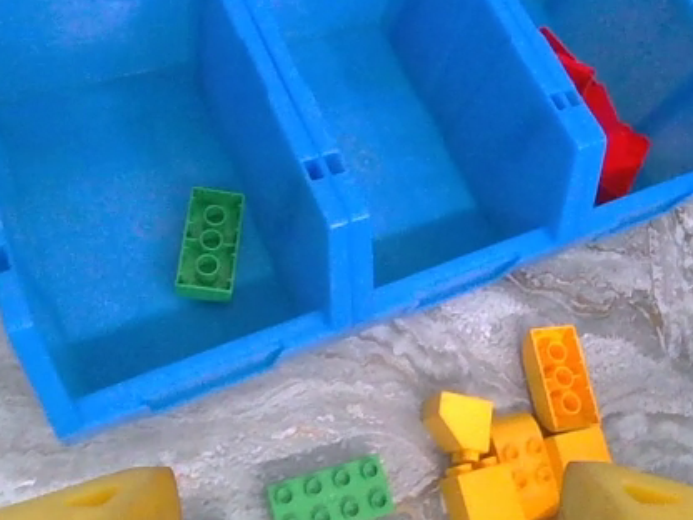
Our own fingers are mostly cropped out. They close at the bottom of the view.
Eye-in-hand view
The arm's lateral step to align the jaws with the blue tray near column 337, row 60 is 21 mm left.
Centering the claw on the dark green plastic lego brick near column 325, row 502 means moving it 21 mm left and 195 mm down.
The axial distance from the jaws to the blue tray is 426 mm.
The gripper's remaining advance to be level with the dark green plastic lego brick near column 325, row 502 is 185 mm.
